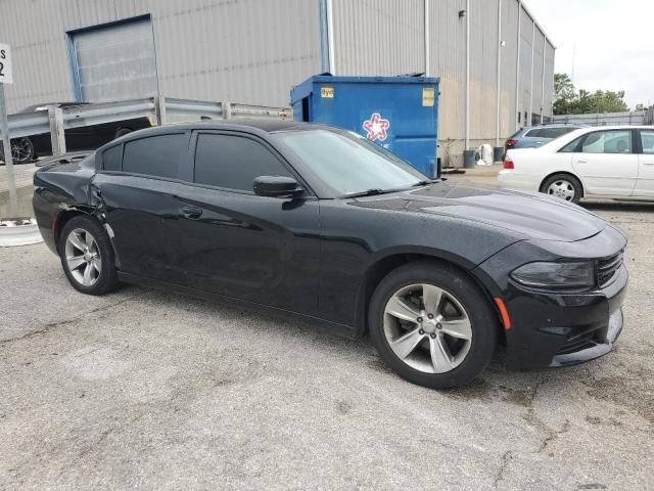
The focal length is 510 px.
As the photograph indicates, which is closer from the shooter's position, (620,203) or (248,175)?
(248,175)

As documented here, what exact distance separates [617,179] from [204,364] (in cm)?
749

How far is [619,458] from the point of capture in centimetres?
220

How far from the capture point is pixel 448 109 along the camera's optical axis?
21.8m

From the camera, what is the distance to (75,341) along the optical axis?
3.58m

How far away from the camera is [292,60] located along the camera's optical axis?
14.1 meters

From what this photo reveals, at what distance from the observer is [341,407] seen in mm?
2658

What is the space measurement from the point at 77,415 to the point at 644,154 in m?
8.52

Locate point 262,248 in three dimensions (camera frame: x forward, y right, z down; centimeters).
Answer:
(330, -42, 2)

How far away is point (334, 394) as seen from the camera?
279 centimetres

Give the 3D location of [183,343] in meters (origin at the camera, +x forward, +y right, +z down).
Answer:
(3.52, -0.98, 0.67)

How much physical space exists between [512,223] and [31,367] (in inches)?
117

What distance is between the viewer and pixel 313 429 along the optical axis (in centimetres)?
246

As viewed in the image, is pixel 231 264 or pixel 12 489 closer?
pixel 12 489

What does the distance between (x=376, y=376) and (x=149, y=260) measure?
2.04 m

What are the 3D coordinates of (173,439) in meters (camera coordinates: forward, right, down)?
(2.39, -0.72, 0.90)

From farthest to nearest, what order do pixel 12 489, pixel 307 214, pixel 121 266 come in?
pixel 121 266
pixel 307 214
pixel 12 489

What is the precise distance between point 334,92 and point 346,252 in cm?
571

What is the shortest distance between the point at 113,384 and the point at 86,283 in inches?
73.9

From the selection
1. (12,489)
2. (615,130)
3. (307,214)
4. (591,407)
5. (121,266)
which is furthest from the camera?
(615,130)

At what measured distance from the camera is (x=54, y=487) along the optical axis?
2.08 m

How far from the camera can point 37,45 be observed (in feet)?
61.9

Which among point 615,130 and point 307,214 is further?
point 615,130
